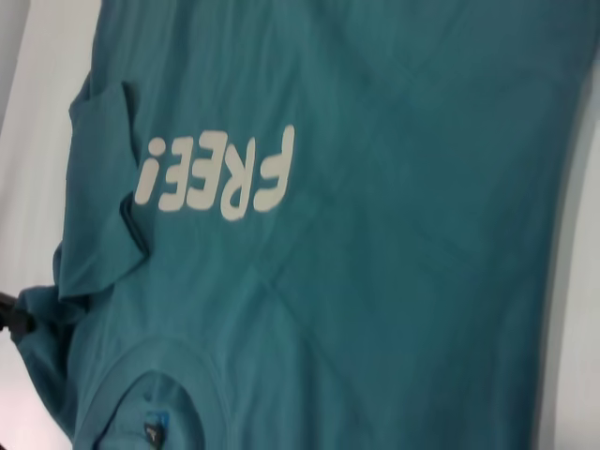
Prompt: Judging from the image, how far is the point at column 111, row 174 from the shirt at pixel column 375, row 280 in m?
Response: The actual distance between the point at column 111, row 174 and the shirt at pixel column 375, row 280 is close to 0.307 meters.

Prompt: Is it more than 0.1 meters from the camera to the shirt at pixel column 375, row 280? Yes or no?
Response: yes

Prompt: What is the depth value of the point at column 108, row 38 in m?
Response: From the lens, the point at column 108, row 38 is about 0.550 meters away.

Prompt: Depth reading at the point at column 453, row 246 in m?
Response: From the viewpoint of this photo, the point at column 453, row 246 is 0.230 meters away.

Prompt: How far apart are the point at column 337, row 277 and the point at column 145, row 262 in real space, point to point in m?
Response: The point at column 337, row 277 and the point at column 145, row 262 are 0.198 meters apart.

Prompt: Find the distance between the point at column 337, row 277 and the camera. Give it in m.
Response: The depth of the point at column 337, row 277 is 0.274 meters.

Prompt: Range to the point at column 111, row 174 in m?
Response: The point at column 111, row 174 lies at roughly 0.483 meters from the camera.

